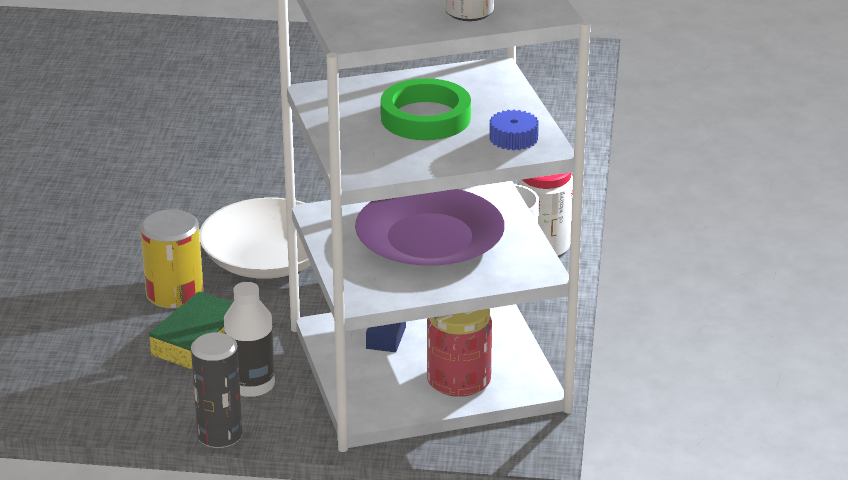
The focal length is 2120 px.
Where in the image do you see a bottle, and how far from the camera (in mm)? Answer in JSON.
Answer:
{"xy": [251, 339], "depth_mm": 2526}

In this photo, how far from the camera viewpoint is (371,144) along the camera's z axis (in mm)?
2384

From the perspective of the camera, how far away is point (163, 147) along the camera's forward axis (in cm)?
308.0

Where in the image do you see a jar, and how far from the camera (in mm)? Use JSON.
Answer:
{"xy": [459, 352], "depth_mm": 2499}

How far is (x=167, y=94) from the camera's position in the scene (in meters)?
3.216

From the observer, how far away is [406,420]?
250.2cm

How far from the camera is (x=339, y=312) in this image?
7.787 ft

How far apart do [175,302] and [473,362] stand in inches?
17.17

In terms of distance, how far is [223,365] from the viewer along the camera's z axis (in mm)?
2420

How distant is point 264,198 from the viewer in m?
2.879

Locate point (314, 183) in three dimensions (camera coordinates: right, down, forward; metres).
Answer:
(-0.155, -0.080, 2.994)

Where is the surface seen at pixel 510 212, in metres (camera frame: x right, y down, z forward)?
(0.105, -0.033, 2.578)

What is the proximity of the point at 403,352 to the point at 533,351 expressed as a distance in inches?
6.32

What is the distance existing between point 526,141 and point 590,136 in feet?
2.446

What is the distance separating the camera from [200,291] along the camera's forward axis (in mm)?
2740

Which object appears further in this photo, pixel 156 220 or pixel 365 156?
pixel 156 220

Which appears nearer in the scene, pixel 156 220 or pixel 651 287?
pixel 156 220

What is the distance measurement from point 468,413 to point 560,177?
40.2cm

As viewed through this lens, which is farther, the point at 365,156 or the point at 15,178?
the point at 15,178
